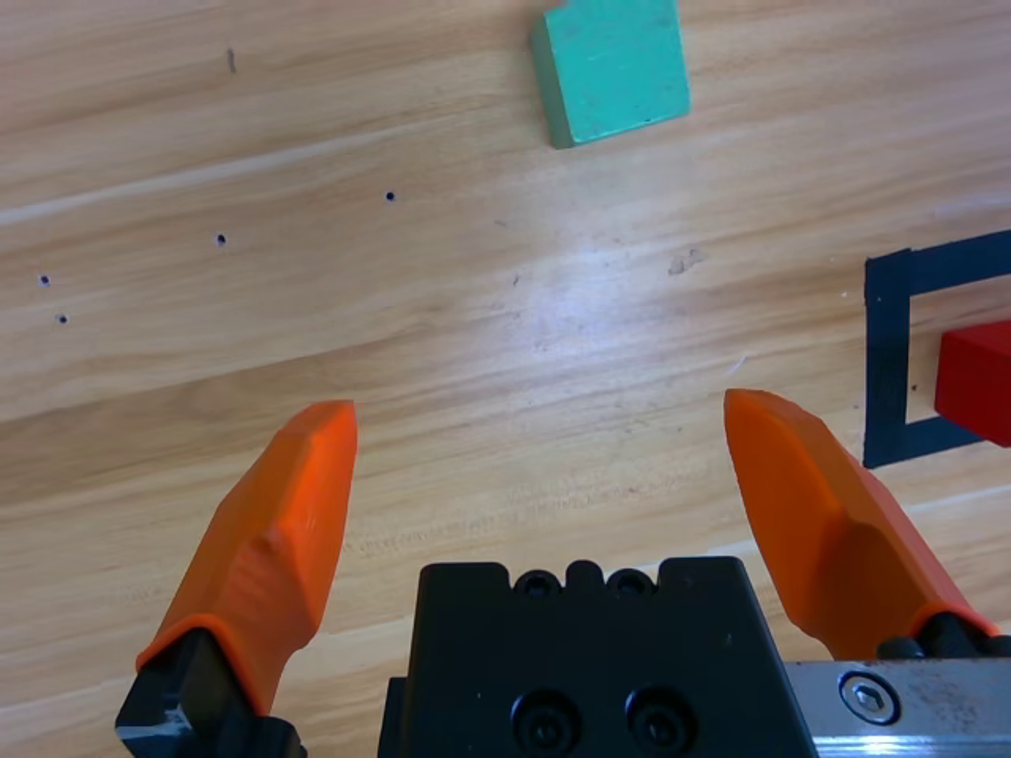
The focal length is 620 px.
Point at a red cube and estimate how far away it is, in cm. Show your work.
Position in the image: (975, 381)
Endpoints: (973, 326), (973, 431)
Apparent span = 431 − 326 = 105 px
True span ≈ 4.7 cm
Depth = focal length × true span / apparent span = 620 × 4.7 / 105 = 27.8 cm
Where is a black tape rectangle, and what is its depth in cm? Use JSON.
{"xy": [888, 356], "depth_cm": 27.8}
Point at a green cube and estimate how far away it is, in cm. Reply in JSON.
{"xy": [612, 67], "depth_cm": 19.1}
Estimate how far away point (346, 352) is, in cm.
25.7
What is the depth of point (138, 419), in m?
0.258
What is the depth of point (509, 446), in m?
0.277
